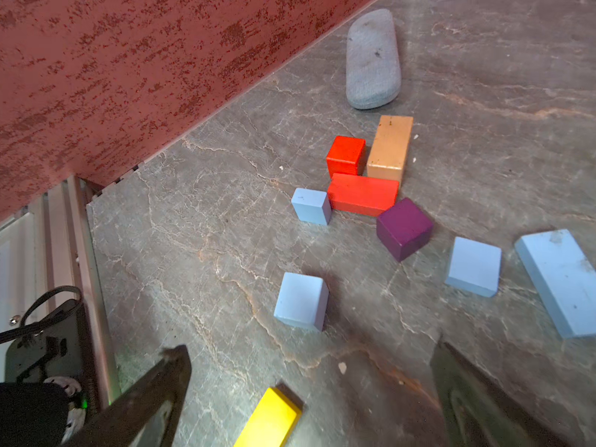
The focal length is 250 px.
In end-effector terms, how much left/right and up/down until the tool tip points at the magenta brick located at [405, 225] (cm)?
=> Adjust 6.9 cm right and 0.3 cm up.
Left or right of the claw is the light blue building block located at [475, 263]?
=> It's right for the light blue building block located at [475, 263].
What lateral correction lines the TCP up with the matte sky-blue cube located at [311, 203] (cm)?
=> That's 0.1 cm right.
In the wrist camera's image, what's the vertical gap between the matte sky-blue cube located at [311, 203] and the gripper's pointing direction (cm)?
=> Around 0.5 cm up, I think.
How far is the light blue building block located at [475, 263] in front of your fingers, counting only the direction they point (cm)?
=> 8.0 cm forward.
Tell me how much farther the gripper must advance to line up with the magenta brick located at [405, 225]. Use cm.
=> About 9.8 cm, forward only.
How far ahead of the fingertips, in the direction they point, is the matte sky-blue cube located at [311, 203] (cm)?
=> 13.0 cm.
